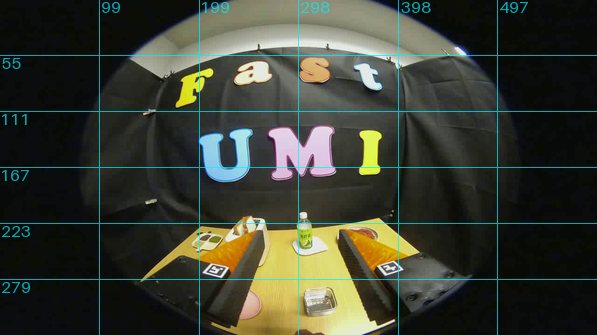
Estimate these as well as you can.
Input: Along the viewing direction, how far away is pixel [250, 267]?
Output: approx. 0.092 m
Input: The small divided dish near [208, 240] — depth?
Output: approx. 0.622 m
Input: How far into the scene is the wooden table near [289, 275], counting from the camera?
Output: approx. 0.434 m
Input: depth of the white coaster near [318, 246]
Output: approx. 0.603 m
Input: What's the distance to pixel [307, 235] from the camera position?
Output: approx. 0.567 m
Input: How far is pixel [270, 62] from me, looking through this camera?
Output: approx. 0.716 m
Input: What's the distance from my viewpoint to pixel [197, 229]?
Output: approx. 0.765 m
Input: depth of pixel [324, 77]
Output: approx. 0.769 m
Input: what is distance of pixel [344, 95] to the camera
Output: approx. 0.799 m
